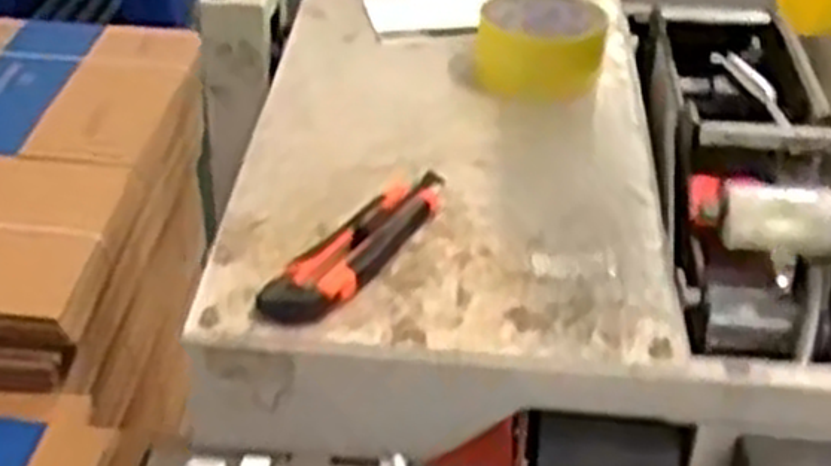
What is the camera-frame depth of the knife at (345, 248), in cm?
66.0
